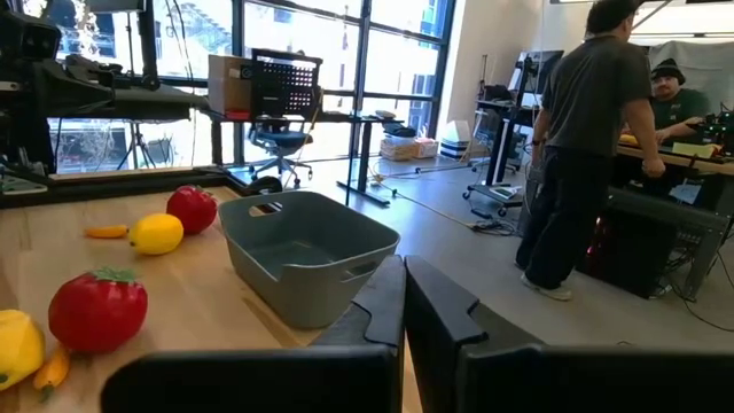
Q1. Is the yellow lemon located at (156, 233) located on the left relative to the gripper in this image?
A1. Yes

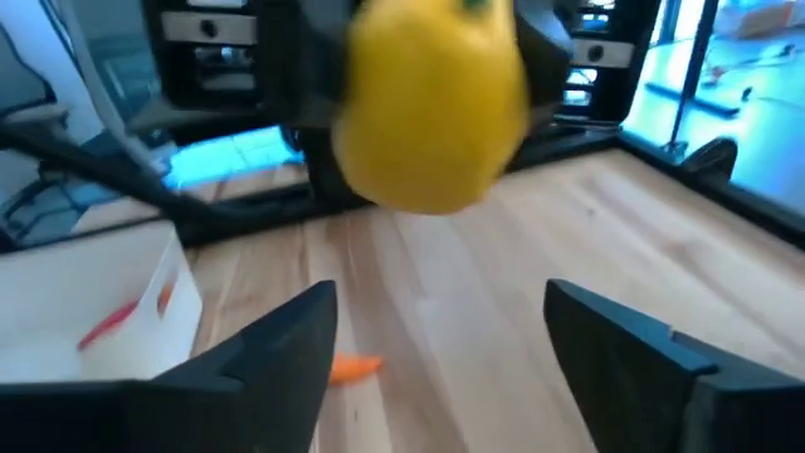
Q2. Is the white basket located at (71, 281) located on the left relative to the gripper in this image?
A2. Yes

